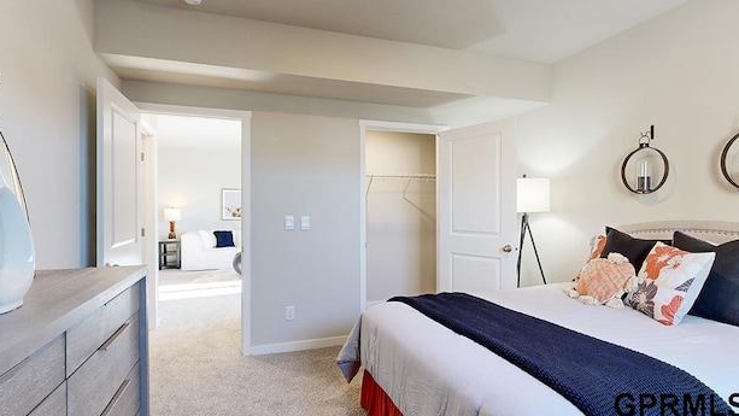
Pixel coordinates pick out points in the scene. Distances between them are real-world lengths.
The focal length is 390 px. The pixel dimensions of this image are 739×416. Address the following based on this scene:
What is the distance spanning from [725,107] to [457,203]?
191 cm

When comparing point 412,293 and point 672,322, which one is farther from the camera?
point 412,293

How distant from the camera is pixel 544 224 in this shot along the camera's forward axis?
11.8 feet

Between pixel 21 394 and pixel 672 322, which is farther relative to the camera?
pixel 672 322

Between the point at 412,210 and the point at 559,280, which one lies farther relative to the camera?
the point at 412,210

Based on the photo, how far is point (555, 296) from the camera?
2370 mm

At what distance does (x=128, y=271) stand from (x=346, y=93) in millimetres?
2273

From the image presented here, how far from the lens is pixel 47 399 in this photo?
783 millimetres

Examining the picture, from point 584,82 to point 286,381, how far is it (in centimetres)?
325

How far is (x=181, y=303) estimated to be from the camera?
4873 millimetres

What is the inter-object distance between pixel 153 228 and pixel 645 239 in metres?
4.18

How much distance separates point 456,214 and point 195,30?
251 centimetres

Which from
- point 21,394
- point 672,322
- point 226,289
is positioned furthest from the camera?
point 226,289

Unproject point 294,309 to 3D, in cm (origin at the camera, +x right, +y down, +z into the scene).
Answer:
(-64, 86, 334)

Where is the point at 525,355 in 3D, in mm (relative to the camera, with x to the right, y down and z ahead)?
(559, 529, 1411)

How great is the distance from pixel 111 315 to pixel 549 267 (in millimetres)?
3371

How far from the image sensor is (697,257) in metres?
1.90

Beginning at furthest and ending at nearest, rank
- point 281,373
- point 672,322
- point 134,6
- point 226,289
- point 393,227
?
point 226,289 > point 393,227 > point 281,373 > point 134,6 > point 672,322

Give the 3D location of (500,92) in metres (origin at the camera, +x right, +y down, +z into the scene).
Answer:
(1.11, -0.98, 3.32)

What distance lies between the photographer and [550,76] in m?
3.49

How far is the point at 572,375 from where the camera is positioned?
4.08 feet

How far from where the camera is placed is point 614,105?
2957 millimetres

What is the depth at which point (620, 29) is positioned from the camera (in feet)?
9.41
